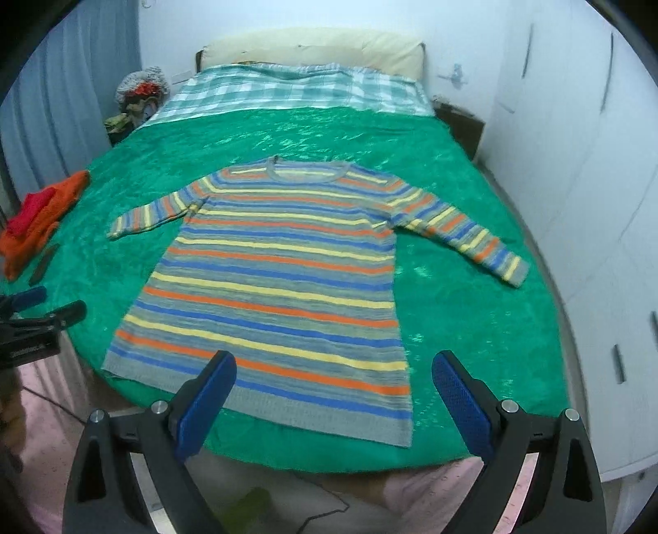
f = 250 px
(1) Tell me the distance between the surface at (232, 300) and the surface at (481, 314).
Solution: roughly 342 millimetres
(2) Tell which is farther away: the surface at (292, 389) or the green bedspread at (473, 321).
Solution: The green bedspread at (473, 321).
(3) camera distance: the surface at (420, 391) less than the long-sleeved sweater at (280, 288)? Answer yes or no.
Solution: Yes
(4) What distance is the surface at (481, 314) from the camera at?
Solution: Maybe 303 millimetres.
(5) Of the two, the surface at (487, 224) and the surface at (364, 345), which is closest to the camera?
Solution: The surface at (364, 345), by the look of it.
(6) What distance separates the surface at (514, 137) from the camera?
Solution: It's roughly 1118 millimetres from the lens.
(7) Find the distance between the surface at (232, 300) and the camera.
Solution: Roughly 321 millimetres.
(8) What's the distance between the surface at (487, 224) and the long-sleeved sweater at (280, 288)?
Solution: Around 401 millimetres, point to point.
